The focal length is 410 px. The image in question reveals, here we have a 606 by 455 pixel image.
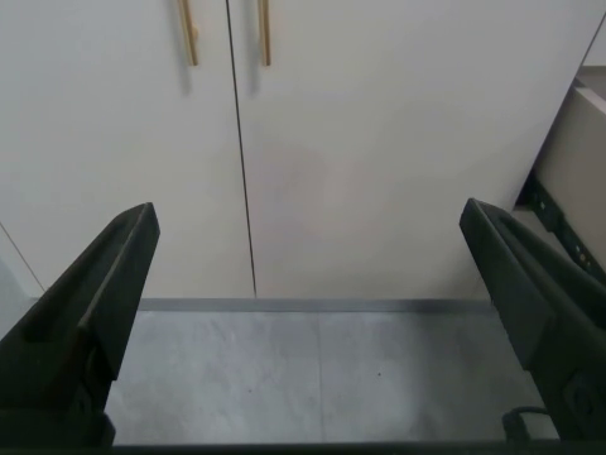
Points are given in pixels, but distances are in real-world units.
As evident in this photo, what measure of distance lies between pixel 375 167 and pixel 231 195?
218 millimetres

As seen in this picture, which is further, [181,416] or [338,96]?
[181,416]

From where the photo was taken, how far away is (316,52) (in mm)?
478

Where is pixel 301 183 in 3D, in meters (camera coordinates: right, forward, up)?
(-0.004, 0.614, 0.064)

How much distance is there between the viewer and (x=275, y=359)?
0.846 meters

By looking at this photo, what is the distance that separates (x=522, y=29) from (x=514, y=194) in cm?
25.0

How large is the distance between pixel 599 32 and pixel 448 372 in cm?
62.0

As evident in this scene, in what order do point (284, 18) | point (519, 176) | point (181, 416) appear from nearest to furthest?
1. point (284, 18)
2. point (519, 176)
3. point (181, 416)

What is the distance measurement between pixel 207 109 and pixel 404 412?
0.636 metres

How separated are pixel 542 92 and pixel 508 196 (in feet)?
0.551

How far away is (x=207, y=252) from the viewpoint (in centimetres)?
71.5

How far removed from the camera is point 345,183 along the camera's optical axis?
2.022ft

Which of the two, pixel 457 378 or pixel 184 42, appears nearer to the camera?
pixel 184 42

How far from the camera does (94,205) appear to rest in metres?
0.631

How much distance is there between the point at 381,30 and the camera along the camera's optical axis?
465mm

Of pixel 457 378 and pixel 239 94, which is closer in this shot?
pixel 239 94

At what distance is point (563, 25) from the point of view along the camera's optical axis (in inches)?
18.47

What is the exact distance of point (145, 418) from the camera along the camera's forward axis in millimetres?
744

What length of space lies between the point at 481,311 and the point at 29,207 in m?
0.908

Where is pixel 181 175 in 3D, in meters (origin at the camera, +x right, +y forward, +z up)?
(-0.179, 0.596, 0.077)

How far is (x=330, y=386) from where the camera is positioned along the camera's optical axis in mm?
805

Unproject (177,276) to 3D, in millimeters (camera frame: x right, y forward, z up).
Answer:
(-236, 758, -91)

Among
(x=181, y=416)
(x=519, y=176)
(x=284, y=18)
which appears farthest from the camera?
(x=181, y=416)
